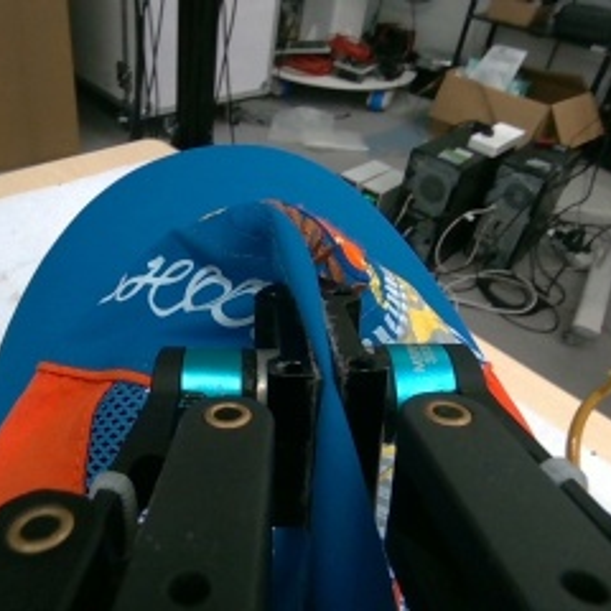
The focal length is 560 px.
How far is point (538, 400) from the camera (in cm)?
47.8
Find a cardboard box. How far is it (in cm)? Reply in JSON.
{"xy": [556, 115], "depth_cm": 226.7}
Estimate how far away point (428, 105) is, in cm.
301.6
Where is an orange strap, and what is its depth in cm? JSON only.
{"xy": [44, 428], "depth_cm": 13.6}
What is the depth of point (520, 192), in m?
1.638
